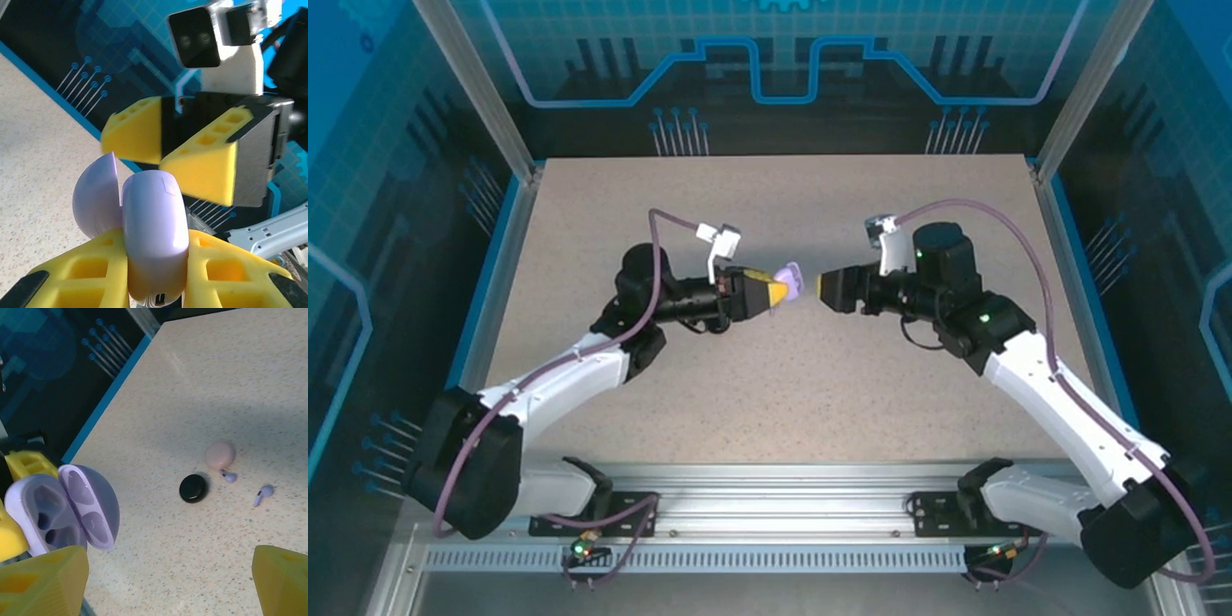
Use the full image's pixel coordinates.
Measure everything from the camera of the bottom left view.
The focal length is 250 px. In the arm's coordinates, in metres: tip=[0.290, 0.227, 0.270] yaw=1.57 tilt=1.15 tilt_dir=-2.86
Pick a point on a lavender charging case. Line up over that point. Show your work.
Lavender charging case: pixel (62, 513)
Where the gripper would land: (296, 610)
Gap right in the image ~ -0.050 m
Gap up in the image ~ 0.024 m
Image right, in the arm's axes = (cos(yaw), sin(yaw)) = (cos(1.57), sin(1.57)) = (0.001, 1.000)
Image up, in the arm's axes = (-sin(yaw), cos(yaw)) = (-1.000, 0.001)
Move = gap right * image right + gap up * image up = -0.050 * (0.001, 1.000) + 0.024 * (-1.000, 0.001) = (-0.024, -0.050) m
Target = tip + move = (0.290, 0.227) + (-0.024, -0.050) = (0.266, 0.177) m
Length of the move = sqrt((-0.024)**2 + (-0.050)**2) = 0.055 m
Lined up before moving (within 0.02 m)? 0.055 >= 0.02, so no
